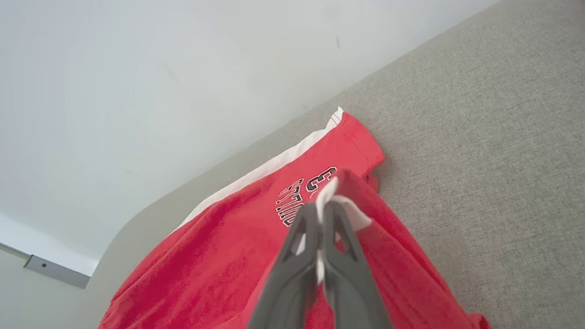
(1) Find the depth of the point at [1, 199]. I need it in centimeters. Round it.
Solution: 99 centimeters
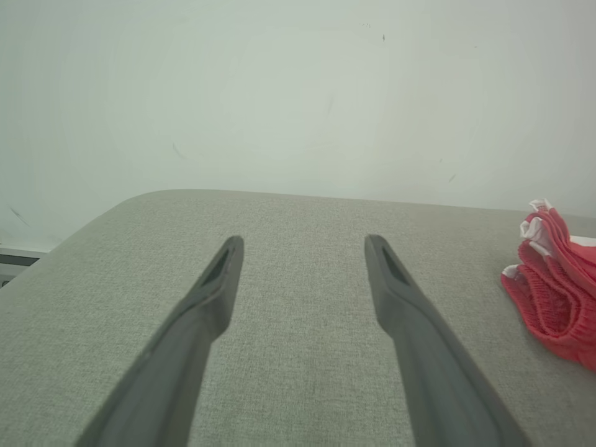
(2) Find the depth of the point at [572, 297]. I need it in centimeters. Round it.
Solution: 22 centimeters
